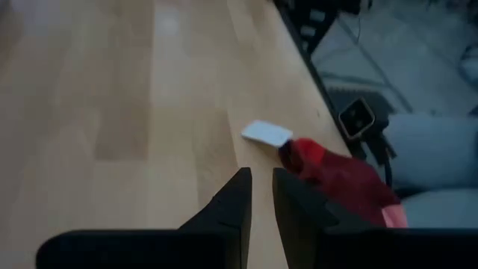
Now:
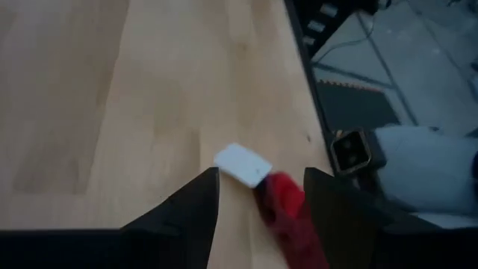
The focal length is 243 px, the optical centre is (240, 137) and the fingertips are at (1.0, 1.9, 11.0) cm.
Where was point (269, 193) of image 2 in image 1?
[294, 150]
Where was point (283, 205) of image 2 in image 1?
[308, 157]
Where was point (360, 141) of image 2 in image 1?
[364, 108]
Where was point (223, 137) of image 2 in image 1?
[247, 116]
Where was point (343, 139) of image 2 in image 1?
[349, 109]
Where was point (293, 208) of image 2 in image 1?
[316, 158]
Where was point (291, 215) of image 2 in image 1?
[316, 163]
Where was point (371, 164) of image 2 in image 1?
[376, 124]
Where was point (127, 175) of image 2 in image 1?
[176, 144]
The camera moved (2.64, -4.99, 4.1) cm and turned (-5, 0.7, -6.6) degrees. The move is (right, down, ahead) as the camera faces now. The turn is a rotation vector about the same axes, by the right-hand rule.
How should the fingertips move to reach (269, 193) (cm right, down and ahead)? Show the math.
Match in image 1: (294, 150)
Lens distortion: small
Without the rotation = (294, 150) rotated by (5, -0.7, 6.6) degrees = (290, 135)
Parallax in y = 135 − 193 = -58 px
Pixels from centre = 135 − 137 = -2 px
Depth = (focal length × move down − pixels from centre × move ahead) / parallax = (243 × (-4.99) − (-2) × 4.1) / (-58) = (-1212.57 − (-8.2)) / (-58) = -1204.37 / (-58) = 20.8 cm
Right of the camera = (x − centre x) × depth / focal length = (269 − 240) × 20.8 / 243 = 2.5 cm
Down from the camera = (y − centre y) × depth / focal length = (193 − 137) × 20.8 / 243 = 4.8 cm
Offset = (right, down, depth) − fingertips = (2.5, 4.8, 20.8) − (1.0, 1.9, 11.0) = (1.5, 2.9, 9.8) cm
If I closed now, would that point be between the fingertips? no
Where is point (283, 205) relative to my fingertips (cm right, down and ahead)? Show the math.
Match in image 1: (308, 157)
Lens distortion: small
Without the rotation = (308, 157) rotated by (5, -0.7, 6.6) degrees = (303, 143)
Parallax in y = 143 − 205 = -62 px
Pixels from centre = 143 − 137 = 6 px
Depth = (focal length × move down − pixels from centre × move ahead) / parallax = (243 × (-4.99) − 6 × 4.1) / (-62) = (-1212.57 − 24.6) / (-62) = -1237.17 / (-62) = 20.0 cm
Right of the camera = (x − centre x) × depth / focal length = (283 − 240) × 20.0 / 243 = 3.5 cm
Down from the camera = (y − centre y) × depth / focal length = (205 − 137) × 20.0 / 243 = 5.6 cm
Offset = (right, down, depth) − fingertips = (3.5, 5.6, 20.0) − (1.0, 1.9, 11.0) = (2.5, 3.7, 9.0) cm
If I closed now, would that point be between the fingertips? no
